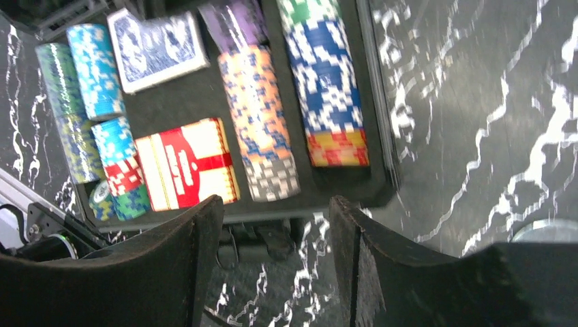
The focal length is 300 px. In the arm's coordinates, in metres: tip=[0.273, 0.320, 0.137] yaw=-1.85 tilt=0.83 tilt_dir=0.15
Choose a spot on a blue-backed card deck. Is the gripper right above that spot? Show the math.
Blue-backed card deck: pixel (157, 44)
Spot straight below the gripper: (316, 178)
Error right in the image ≈ -0.130 m
Error up in the image ≈ 0.102 m
Image right, in the arm's axes = (cos(yaw), sin(yaw)) = (cos(-1.85), sin(-1.85)) = (-0.276, -0.961)
Image up, in the arm's axes = (-sin(yaw), cos(yaw)) = (0.961, -0.276)
Move = error right × image right + error up × image up = -0.130 × (-0.276, -0.961) + 0.102 × (0.961, -0.276) = (0.134, 0.097) m
Target = tip + move = (0.273, 0.320) + (0.134, 0.097) = (0.407, 0.417) m
Length of the move = √(0.134² + 0.097²) = 0.165 m
Lined up (within 0.02 m)? 0.165 ≥ 0.02, so no
